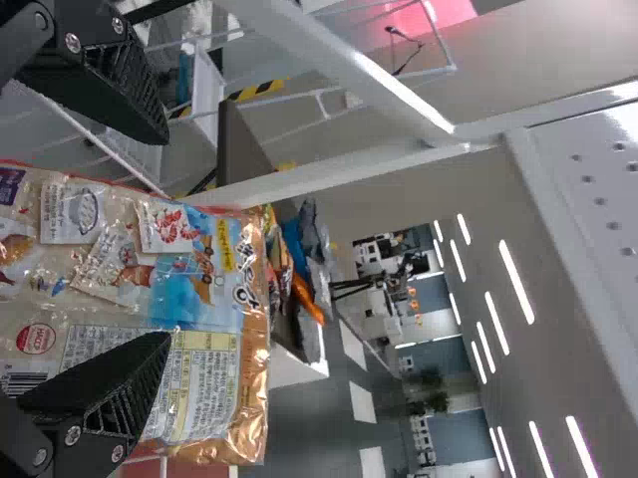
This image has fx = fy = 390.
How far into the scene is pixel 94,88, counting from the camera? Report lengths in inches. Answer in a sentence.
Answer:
Pixel 94,88 sits about 4.4 in away.
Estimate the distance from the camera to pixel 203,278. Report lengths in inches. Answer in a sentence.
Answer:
Pixel 203,278 sits about 9.4 in away.
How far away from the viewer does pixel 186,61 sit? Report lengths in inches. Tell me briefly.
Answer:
Roughly 97.3 in from the viewpoint.
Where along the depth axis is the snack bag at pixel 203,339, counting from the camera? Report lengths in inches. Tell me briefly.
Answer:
Roughly 8.8 in.
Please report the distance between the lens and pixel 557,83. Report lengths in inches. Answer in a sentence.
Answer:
It's 68.6 in away.
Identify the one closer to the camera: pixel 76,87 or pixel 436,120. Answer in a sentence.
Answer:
That would be pixel 76,87.
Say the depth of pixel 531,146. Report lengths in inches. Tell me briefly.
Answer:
Estimated at 9.6 in.
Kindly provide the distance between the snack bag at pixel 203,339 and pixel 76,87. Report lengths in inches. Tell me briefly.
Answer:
6.0 in or so.
